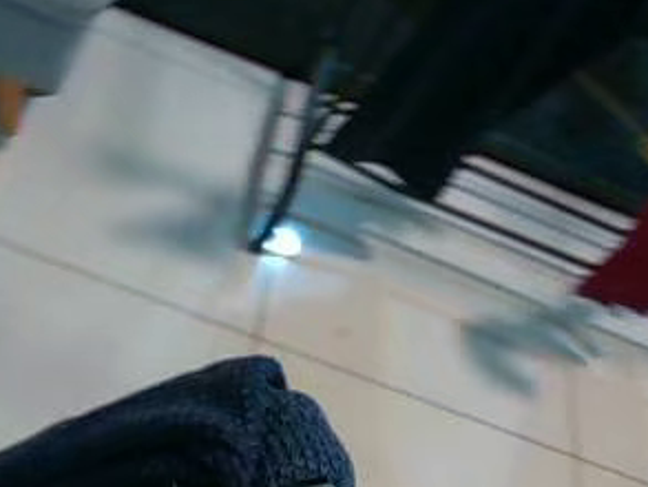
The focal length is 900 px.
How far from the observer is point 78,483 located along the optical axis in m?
0.105

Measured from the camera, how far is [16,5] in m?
1.075

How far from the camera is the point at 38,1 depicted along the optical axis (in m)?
1.066

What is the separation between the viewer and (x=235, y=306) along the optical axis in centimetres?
128.4

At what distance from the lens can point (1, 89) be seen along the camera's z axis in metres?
1.187

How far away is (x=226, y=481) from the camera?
3.50 inches

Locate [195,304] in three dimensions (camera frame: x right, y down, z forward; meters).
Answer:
(-0.180, 0.084, 1.250)

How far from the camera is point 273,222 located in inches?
52.64

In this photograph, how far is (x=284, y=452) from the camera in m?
0.095

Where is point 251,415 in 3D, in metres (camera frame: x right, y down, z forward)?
(-0.008, 0.019, 0.098)

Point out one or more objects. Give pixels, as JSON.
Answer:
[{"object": "drying rack", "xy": [547, 193]}]
